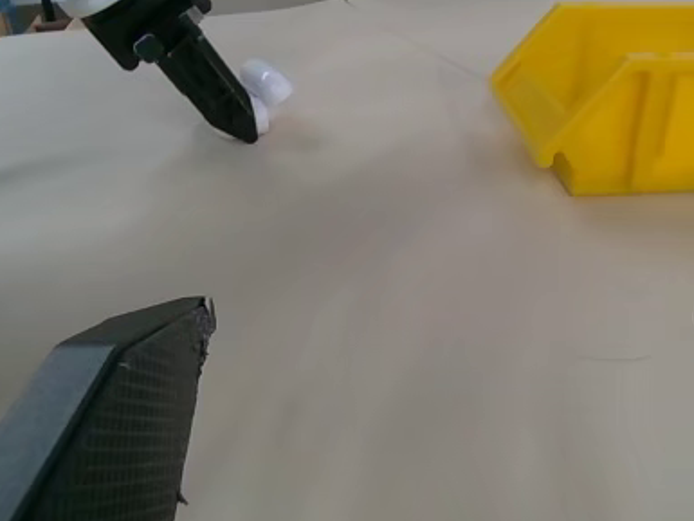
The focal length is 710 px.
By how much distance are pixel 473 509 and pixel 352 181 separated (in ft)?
0.758

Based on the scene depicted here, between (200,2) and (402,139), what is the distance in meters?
0.141

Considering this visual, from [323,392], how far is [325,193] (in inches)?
6.27

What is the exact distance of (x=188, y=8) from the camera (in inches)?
15.53

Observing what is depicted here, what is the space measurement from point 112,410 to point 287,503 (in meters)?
0.152

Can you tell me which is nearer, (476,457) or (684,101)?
(476,457)

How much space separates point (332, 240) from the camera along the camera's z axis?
34.4 centimetres

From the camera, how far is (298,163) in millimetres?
425

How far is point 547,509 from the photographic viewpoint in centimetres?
20.3

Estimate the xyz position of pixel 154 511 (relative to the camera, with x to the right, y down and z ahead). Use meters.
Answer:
(-0.021, 0.027, 0.080)

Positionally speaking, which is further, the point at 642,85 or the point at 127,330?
the point at 642,85

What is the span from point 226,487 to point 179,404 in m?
0.138

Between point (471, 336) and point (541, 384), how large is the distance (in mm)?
37

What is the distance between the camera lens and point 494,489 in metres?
0.211

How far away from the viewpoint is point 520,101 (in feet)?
1.346

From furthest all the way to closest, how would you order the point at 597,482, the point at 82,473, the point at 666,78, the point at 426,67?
1. the point at 426,67
2. the point at 666,78
3. the point at 597,482
4. the point at 82,473

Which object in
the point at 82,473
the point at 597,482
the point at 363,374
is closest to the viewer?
the point at 82,473

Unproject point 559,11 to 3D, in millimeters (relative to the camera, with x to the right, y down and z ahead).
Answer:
(130, -152, 430)

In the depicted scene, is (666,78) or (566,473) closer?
(566,473)

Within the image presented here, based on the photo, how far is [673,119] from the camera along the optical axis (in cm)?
35.0

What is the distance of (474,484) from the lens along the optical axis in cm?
21.3

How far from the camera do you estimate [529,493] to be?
20.8cm

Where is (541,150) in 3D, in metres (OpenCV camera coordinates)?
(0.099, -0.056, 0.358)
